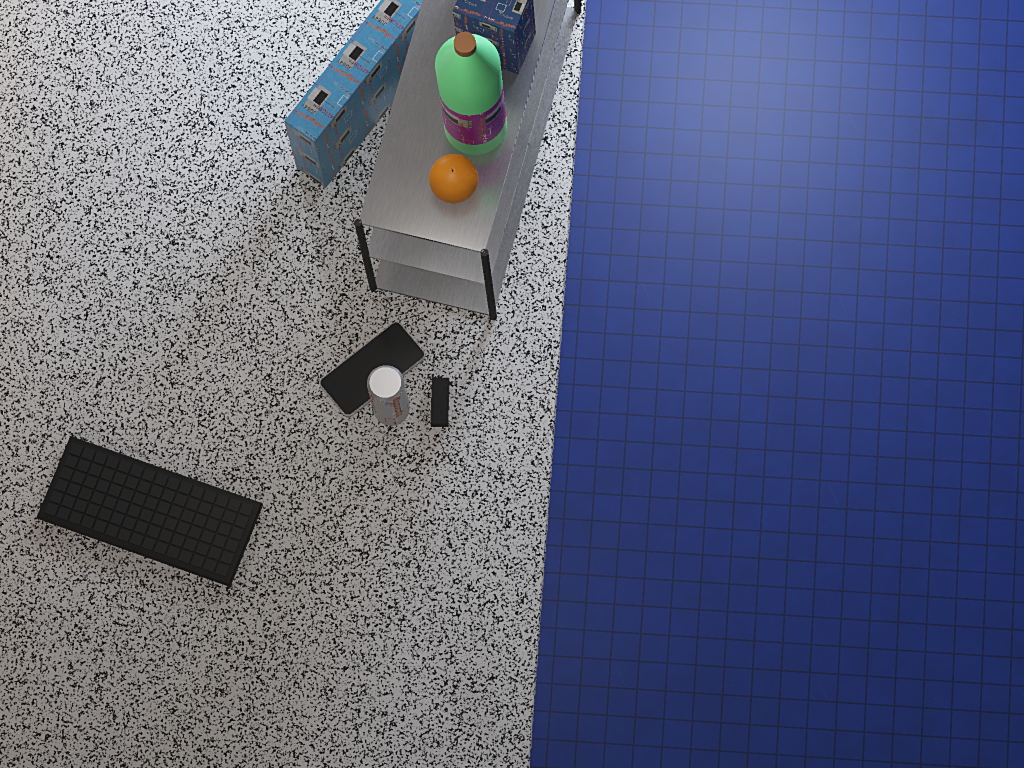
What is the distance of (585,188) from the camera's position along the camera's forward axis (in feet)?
20.673

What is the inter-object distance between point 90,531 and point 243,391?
0.303 metres

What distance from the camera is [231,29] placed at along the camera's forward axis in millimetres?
5659

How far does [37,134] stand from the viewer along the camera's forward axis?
5.622 m

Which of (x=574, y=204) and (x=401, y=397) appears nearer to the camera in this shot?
(x=401, y=397)

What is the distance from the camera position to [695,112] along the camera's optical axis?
6333 millimetres

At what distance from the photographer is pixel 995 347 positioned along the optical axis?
619.4cm

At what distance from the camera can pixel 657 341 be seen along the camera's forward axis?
6.219 meters

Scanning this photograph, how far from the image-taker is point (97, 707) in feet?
17.603

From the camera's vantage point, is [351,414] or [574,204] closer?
[351,414]

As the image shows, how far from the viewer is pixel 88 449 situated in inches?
214.93

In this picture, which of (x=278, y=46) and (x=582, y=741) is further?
(x=582, y=741)

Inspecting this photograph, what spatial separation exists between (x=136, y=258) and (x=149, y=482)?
349 mm

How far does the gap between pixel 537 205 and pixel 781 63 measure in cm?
93.8

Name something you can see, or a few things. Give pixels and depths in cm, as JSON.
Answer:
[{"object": "box", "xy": [499, 26], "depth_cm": 516.0}]

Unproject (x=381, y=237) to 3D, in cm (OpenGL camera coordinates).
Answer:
(-18.7, 21.0, -539.7)

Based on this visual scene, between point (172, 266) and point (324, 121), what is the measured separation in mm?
344

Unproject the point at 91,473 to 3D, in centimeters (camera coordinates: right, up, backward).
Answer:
(-60.9, -13.0, -544.9)
